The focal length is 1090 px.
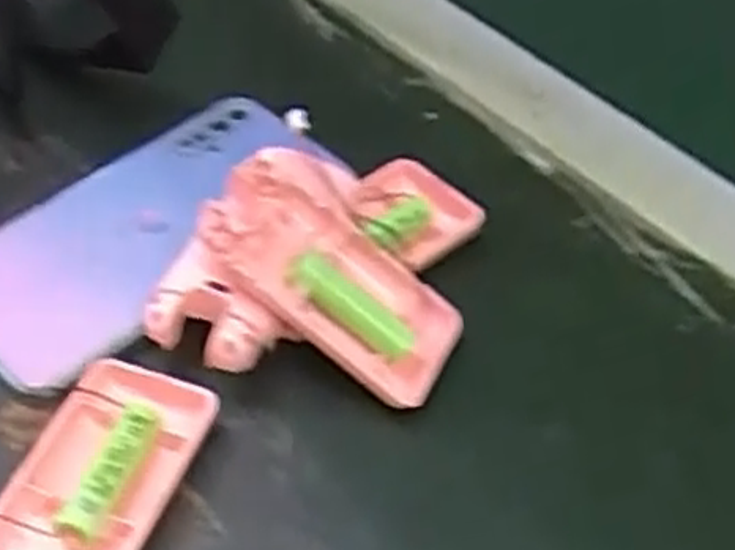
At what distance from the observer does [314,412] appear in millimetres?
371

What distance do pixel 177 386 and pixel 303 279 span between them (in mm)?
55

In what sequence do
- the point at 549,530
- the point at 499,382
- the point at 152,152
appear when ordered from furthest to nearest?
the point at 152,152 → the point at 499,382 → the point at 549,530

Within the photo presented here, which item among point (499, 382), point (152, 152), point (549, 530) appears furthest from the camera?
point (152, 152)

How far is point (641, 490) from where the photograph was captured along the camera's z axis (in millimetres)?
352

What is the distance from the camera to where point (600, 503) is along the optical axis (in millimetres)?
351

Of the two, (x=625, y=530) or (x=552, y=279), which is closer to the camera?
(x=625, y=530)

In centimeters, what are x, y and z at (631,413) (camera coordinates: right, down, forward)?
(9.0, 4.7, 37.4)

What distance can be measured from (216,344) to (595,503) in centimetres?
13.2

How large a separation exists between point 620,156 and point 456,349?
0.161 metres

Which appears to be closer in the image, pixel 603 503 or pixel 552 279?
pixel 603 503

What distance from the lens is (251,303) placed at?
36.4 centimetres

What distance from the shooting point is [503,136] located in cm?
46.4

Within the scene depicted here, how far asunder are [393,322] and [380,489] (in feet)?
0.189

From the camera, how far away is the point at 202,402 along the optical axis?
1.171ft

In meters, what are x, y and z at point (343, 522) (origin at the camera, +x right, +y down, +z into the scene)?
(-0.008, 0.078, 0.343)

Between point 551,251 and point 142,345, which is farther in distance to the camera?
point 551,251

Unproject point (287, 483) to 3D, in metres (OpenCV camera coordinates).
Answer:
(-0.026, 0.067, 0.352)

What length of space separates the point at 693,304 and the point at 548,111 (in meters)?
0.115

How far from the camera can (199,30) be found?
525mm

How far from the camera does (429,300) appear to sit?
0.385 metres

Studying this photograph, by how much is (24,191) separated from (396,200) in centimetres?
15.1

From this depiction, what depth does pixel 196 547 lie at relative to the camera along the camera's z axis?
0.335m
